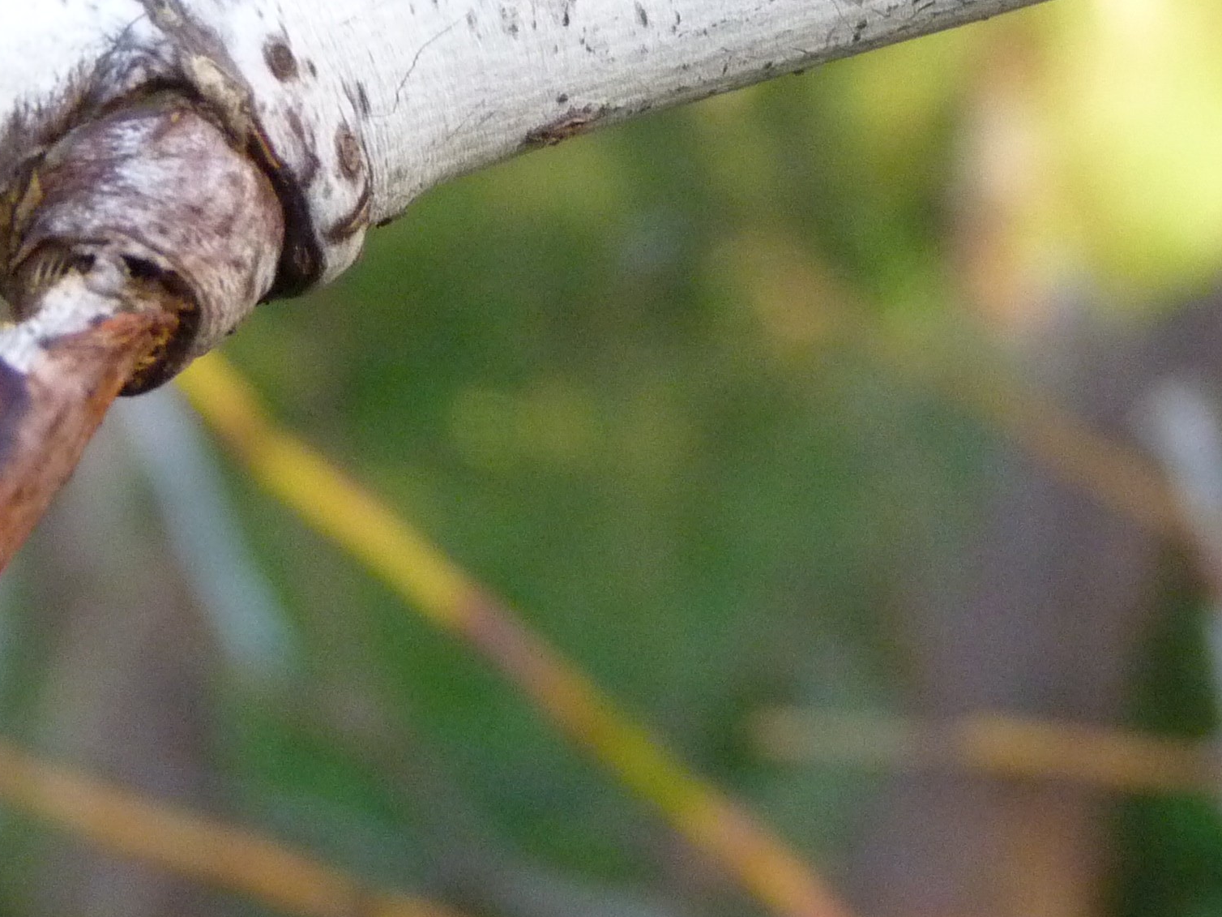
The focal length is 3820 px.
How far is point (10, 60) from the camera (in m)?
0.164
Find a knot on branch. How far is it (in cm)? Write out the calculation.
Position in the image: (155, 220)
Opposite edges: (36, 169), (275, 276)
Span in pixels = sqrt((275 - 36)^2 + (276 - 169)^2) = 262 px
True span ≈ 1.1 cm
Depth = focal length * true span / span in pixels = 3820 * 1.1 / 262 = 16.0 cm
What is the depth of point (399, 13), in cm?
16.8
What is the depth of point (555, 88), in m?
0.170
